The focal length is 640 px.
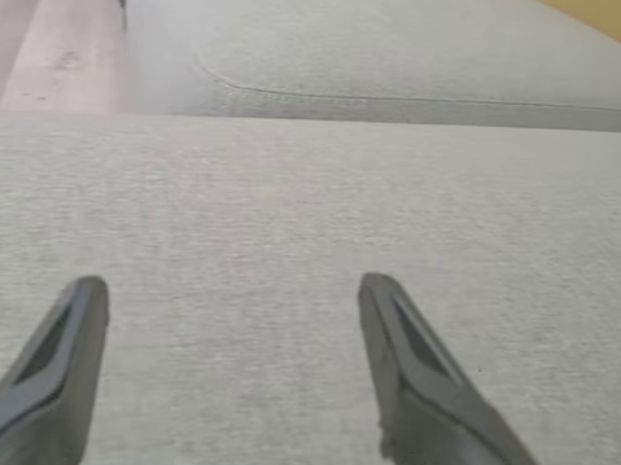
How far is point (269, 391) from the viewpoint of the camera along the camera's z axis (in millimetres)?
176

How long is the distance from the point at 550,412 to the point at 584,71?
543mm

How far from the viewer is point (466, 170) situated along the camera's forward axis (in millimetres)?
332

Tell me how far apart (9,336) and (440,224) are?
172mm

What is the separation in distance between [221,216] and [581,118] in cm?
47.8

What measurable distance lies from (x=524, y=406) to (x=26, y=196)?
0.194m

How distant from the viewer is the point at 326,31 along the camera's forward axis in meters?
0.603

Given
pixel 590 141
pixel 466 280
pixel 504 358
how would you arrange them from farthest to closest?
pixel 590 141, pixel 466 280, pixel 504 358

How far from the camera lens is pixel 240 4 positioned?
2.162 feet

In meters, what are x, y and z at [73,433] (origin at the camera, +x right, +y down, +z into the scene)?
(-0.030, 0.026, 0.078)

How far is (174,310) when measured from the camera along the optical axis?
0.649 ft

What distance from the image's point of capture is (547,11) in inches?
33.17

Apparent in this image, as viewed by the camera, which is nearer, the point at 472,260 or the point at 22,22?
the point at 472,260

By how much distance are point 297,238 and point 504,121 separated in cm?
41.9

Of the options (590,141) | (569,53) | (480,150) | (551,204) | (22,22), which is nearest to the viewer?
(551,204)

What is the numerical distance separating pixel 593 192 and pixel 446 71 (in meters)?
0.295

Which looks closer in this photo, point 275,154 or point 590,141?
point 275,154

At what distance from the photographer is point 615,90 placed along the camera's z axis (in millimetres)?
646

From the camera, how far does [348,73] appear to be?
0.563m

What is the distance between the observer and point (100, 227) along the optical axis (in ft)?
0.754

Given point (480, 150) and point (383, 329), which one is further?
point (480, 150)

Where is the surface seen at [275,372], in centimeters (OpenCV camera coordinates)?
(-1.0, 4.1, 18.3)

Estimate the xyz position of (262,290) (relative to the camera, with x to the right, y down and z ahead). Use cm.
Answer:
(-1.6, 2.0, 21.3)
